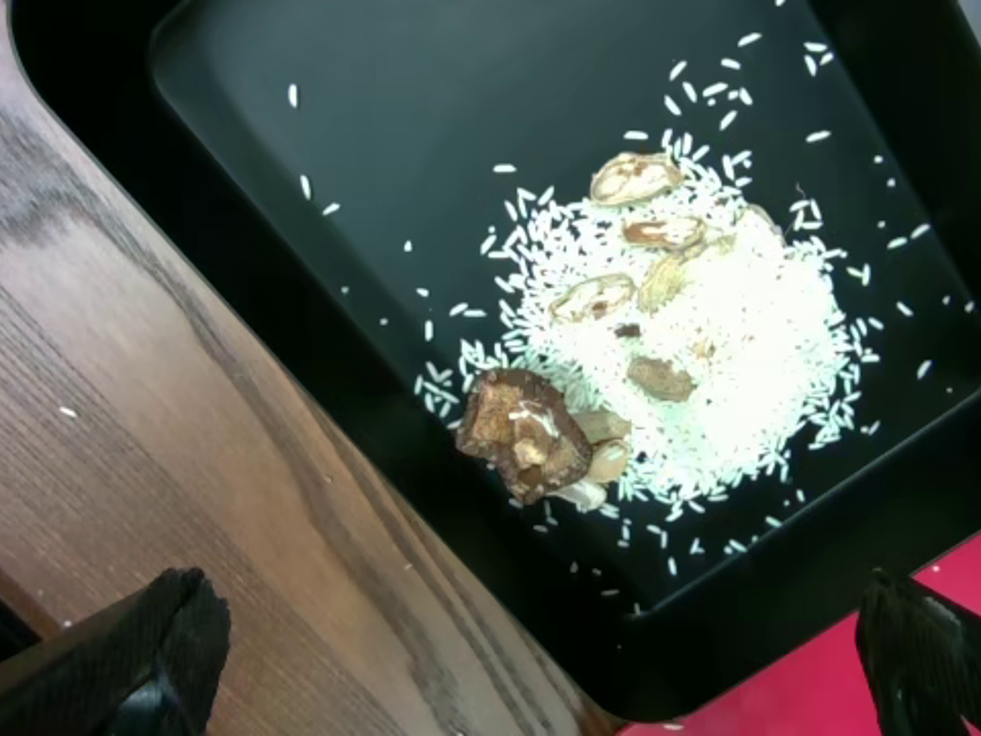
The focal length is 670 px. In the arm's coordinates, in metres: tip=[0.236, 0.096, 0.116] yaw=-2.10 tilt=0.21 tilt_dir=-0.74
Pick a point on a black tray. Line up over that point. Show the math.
Black tray: pixel (979, 440)
Going straight down, the gripper lands at: (524, 393)
Error right in the image ≈ 0.152 m
Error up in the image ≈ -0.018 m
Image right, in the arm's axes = (cos(yaw), sin(yaw)) = (cos(-2.10), sin(-2.10)) = (-0.505, -0.863)
Image up, in the arm's axes = (-sin(yaw), cos(yaw)) = (0.863, -0.505)
Move = error right * image right + error up * image up = 0.152 * (-0.505, -0.863) + (-0.018) * (0.863, -0.505) = (-0.092, -0.122) m
Goal = tip + move = (0.236, 0.096) + (-0.092, -0.122) = (0.144, -0.026) m
Distance to move = sqrt((-0.092)^2 + (-0.122)^2) = 0.153 m
Lined up to begin with (within 0.02 m)? 0.153 >= 0.02, so no
